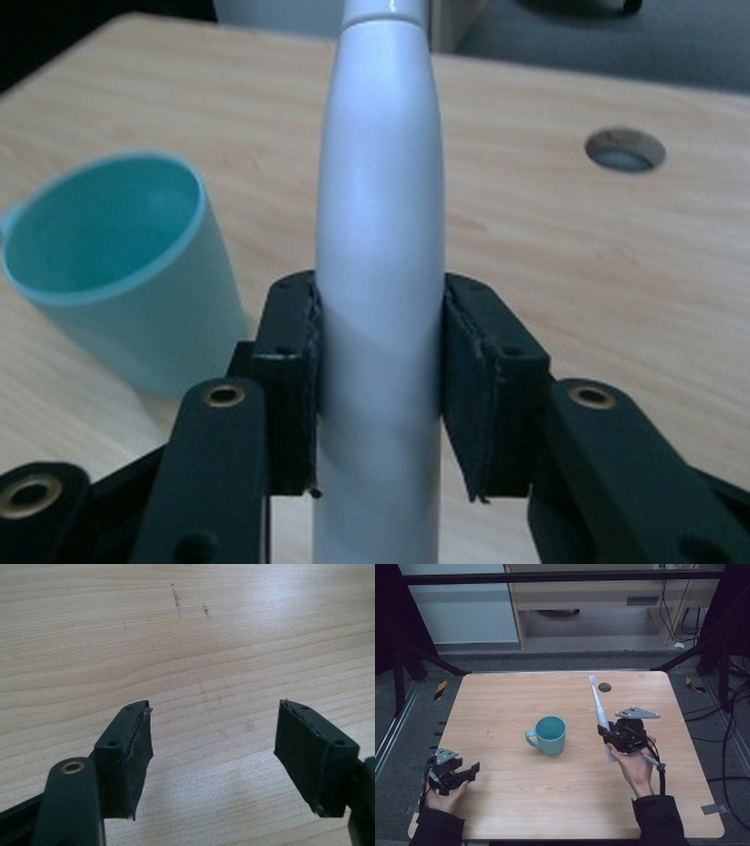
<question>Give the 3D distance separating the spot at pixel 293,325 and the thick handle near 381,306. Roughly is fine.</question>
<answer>~16 mm</answer>
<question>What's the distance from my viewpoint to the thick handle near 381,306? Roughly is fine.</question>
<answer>~90 mm</answer>
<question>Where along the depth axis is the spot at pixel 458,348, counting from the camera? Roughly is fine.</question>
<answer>~89 mm</answer>
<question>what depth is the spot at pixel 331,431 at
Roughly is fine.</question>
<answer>~93 mm</answer>
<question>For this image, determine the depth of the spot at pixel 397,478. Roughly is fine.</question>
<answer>~91 mm</answer>
